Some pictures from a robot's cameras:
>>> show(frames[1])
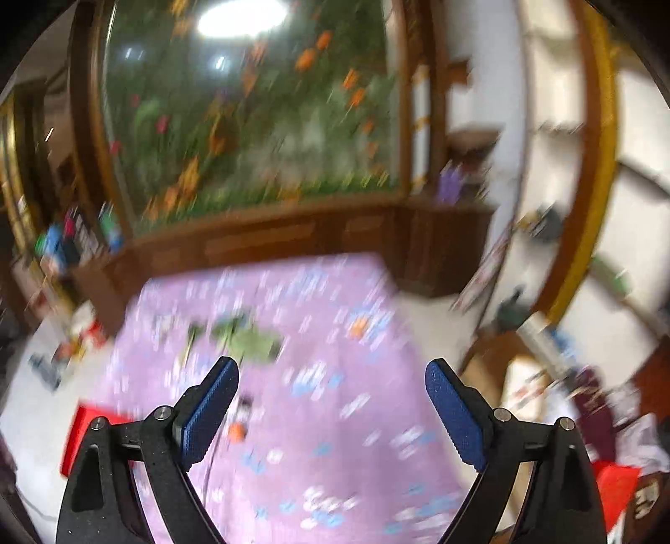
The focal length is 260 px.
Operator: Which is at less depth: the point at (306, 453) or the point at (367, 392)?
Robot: the point at (306, 453)
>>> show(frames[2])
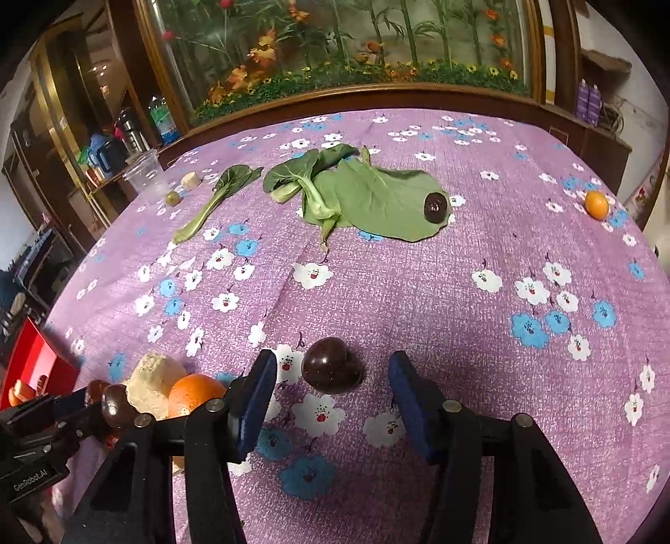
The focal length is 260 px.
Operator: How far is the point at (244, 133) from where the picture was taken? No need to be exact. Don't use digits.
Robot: forty-eight centimetres
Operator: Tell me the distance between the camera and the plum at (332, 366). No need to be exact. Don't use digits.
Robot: eleven centimetres
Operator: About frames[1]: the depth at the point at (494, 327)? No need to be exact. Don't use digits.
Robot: one hundred twenty-six centimetres
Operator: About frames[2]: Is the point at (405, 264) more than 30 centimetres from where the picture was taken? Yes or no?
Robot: no
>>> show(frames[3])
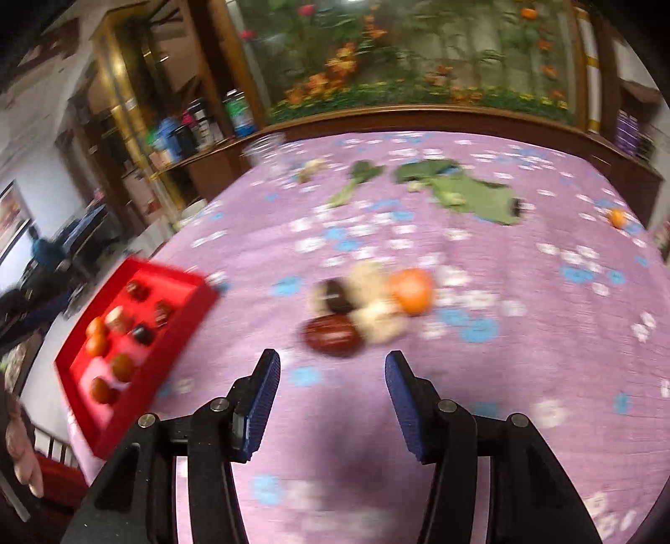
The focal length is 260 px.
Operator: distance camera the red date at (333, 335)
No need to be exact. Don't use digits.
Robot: eighteen centimetres
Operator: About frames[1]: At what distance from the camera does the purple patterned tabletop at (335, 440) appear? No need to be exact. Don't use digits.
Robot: forty-two centimetres
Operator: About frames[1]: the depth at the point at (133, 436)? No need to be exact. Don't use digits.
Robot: five centimetres
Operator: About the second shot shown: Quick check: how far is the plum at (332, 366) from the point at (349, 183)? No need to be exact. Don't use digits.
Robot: sixteen centimetres
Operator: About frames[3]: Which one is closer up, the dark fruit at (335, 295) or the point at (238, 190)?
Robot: the dark fruit at (335, 295)
